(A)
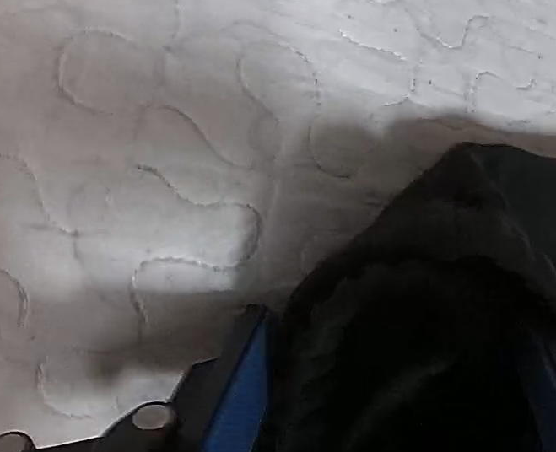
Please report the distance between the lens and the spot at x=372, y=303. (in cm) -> 10.6
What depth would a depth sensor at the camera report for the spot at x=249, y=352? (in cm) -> 10.1
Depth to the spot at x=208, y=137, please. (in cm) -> 11.5
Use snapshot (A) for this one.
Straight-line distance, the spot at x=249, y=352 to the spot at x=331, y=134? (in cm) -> 5.8
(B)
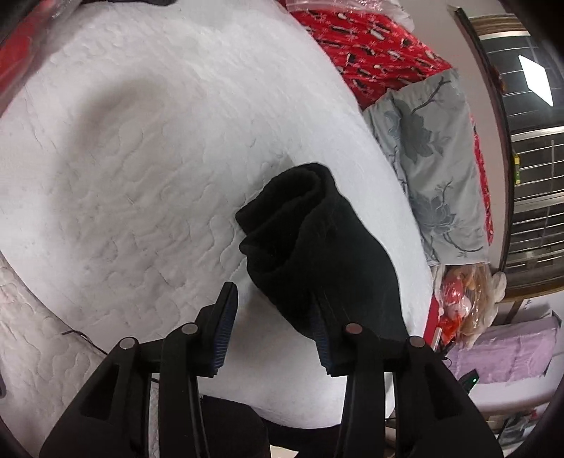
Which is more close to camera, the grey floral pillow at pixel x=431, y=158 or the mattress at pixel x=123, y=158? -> mattress
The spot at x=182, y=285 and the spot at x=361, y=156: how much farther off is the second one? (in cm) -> 18.8
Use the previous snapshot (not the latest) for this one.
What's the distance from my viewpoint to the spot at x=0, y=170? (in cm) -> 9.7
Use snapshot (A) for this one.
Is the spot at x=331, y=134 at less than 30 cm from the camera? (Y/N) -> Y
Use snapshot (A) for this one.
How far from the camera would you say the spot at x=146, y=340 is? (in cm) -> 11.3
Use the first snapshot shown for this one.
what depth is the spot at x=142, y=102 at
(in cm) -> 10.7
